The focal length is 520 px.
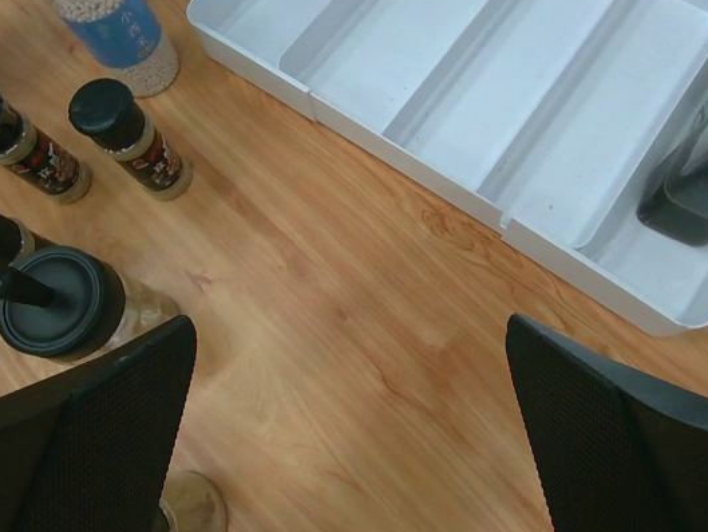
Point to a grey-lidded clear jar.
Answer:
(101, 0)

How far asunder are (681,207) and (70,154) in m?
0.44

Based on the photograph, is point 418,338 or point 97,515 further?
point 418,338

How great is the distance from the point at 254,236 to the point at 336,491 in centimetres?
19.0

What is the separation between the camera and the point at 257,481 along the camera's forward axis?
0.35 meters

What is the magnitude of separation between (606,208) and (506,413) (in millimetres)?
166

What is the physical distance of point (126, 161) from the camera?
0.35 metres

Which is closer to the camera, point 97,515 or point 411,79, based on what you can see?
point 97,515

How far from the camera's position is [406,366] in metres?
0.36

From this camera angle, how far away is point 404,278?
1.242 ft

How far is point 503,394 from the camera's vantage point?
35.0cm

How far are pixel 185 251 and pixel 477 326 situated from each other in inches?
8.86

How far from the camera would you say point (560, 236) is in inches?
14.70

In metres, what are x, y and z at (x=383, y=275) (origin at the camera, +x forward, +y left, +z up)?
(0.381, -0.022, -0.007)

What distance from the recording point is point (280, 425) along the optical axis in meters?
0.36

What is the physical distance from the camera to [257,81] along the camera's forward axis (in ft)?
1.39

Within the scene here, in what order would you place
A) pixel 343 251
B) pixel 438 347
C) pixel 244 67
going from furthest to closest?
pixel 244 67, pixel 343 251, pixel 438 347

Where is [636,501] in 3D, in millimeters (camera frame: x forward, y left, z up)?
(83, -45, -38)

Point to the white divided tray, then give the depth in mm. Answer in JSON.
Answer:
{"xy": [495, 74], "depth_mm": 416}
